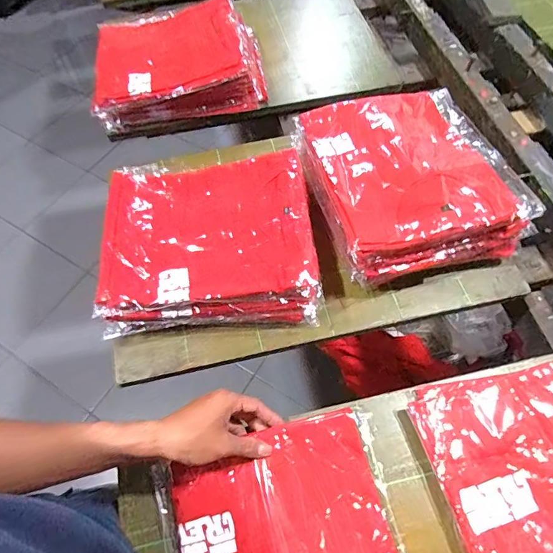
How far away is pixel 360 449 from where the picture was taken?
1.692 ft

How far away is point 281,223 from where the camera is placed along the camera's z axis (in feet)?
1.950

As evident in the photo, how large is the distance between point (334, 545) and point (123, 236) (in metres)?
0.461

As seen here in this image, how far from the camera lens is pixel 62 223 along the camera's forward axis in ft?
6.547

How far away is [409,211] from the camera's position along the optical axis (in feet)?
1.918

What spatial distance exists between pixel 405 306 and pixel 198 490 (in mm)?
363

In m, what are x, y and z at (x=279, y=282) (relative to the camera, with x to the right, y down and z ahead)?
(0.004, 0.008, 0.547)

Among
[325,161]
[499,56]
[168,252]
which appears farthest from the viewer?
[499,56]

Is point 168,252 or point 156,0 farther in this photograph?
point 156,0

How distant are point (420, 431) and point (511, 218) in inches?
11.86

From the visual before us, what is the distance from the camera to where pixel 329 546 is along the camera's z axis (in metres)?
0.464

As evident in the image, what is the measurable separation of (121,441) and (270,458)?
0.174 metres

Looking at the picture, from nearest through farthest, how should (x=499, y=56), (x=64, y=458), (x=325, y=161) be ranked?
(x=64, y=458) < (x=325, y=161) < (x=499, y=56)

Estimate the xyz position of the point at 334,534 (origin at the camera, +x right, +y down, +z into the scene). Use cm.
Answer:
(6.3, 27.8, 47.0)

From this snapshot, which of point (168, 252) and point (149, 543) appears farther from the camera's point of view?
point (168, 252)

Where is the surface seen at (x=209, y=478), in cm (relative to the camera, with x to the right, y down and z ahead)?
(-7.8, 23.3, 49.5)

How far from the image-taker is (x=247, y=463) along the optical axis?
1.641 ft

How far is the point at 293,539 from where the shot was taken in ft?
1.531

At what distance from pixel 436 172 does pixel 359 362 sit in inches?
25.12

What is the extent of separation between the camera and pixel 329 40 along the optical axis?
0.926 m

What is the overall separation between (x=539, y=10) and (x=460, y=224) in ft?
2.558

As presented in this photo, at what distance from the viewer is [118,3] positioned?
1081 millimetres

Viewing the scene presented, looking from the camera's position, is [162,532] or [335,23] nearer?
[162,532]
